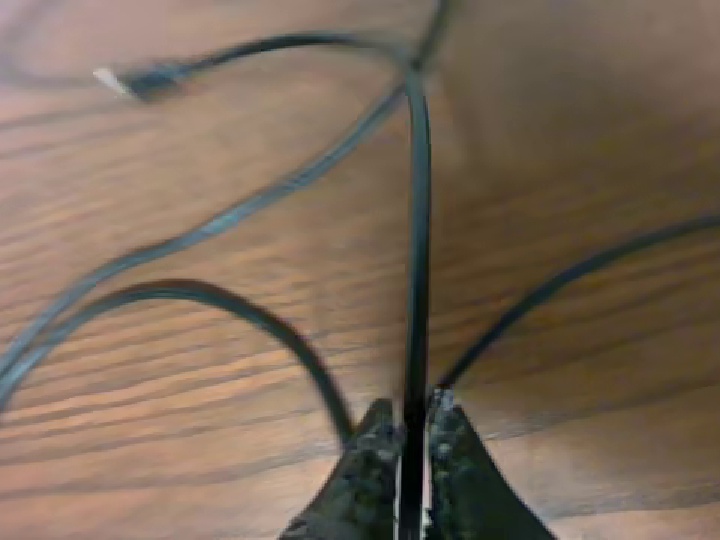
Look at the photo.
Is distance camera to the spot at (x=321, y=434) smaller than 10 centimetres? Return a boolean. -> False
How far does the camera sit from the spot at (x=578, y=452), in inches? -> 6 inches.
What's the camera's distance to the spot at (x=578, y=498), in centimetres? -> 14 centimetres.
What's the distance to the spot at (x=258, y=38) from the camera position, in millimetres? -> 201 millimetres.
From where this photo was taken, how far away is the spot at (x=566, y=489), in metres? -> 0.14 metres.
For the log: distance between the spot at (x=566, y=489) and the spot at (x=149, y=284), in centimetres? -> 16 centimetres.
